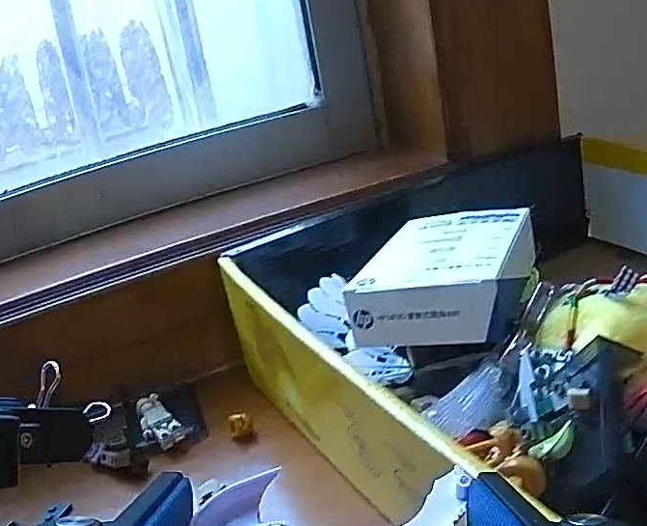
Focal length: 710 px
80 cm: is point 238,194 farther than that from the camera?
nope
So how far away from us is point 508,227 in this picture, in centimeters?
38.7 cm
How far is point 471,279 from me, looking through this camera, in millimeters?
322 mm
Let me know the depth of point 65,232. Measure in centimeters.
52.8 cm
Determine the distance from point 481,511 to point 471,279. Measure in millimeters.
210 mm
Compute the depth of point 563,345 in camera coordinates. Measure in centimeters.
31.2 cm
